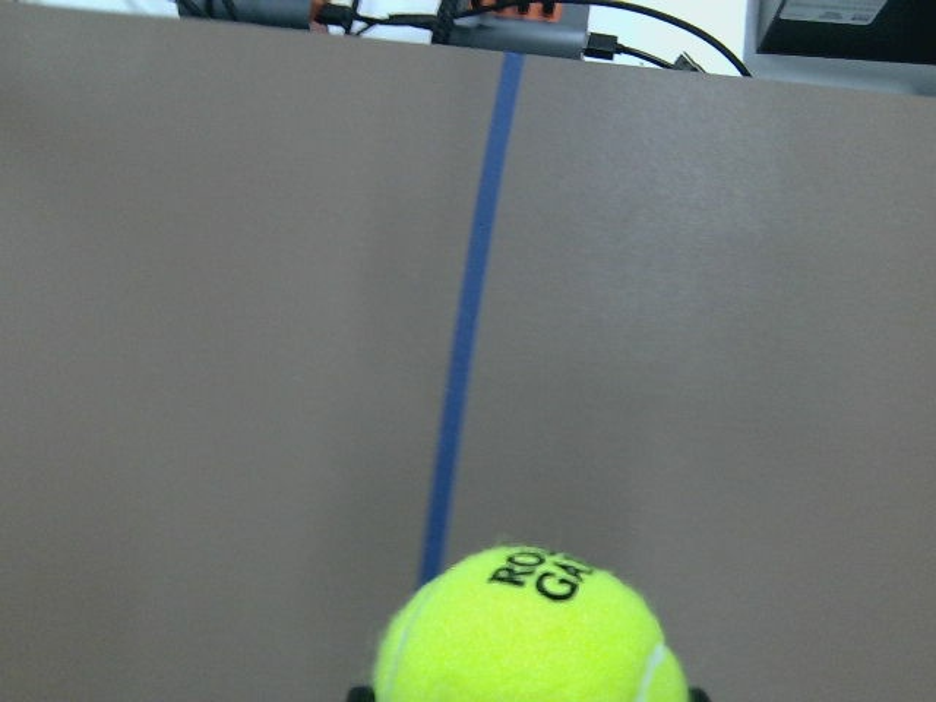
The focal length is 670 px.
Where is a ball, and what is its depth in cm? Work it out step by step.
Pixel: (521, 622)
Edge pixels: (389, 623), (658, 623)
Size in pixels = 658 - 389 = 269 px
Actual size: about 5.4 cm
Distance from the camera = focal length * actual size / size in pixels = 670 * 5.4 / 269 = 13.4 cm
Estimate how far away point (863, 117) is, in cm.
30.5
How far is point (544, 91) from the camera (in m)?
0.326
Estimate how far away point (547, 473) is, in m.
0.301
